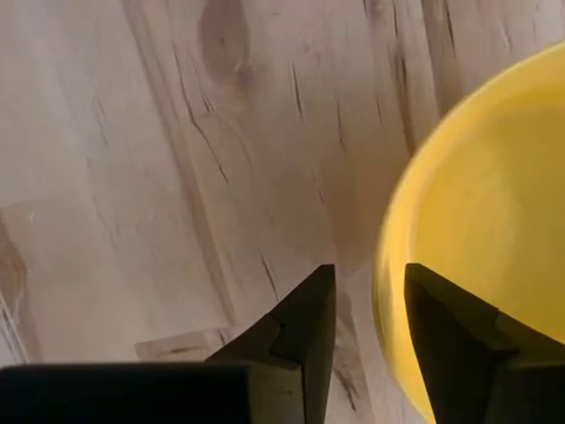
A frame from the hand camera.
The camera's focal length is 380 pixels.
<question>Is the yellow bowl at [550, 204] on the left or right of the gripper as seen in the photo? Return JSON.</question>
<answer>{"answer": "right"}</answer>
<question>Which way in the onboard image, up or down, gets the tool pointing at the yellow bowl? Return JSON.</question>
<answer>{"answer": "up"}</answer>
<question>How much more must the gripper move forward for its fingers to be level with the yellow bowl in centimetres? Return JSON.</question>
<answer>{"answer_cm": 3.4}</answer>
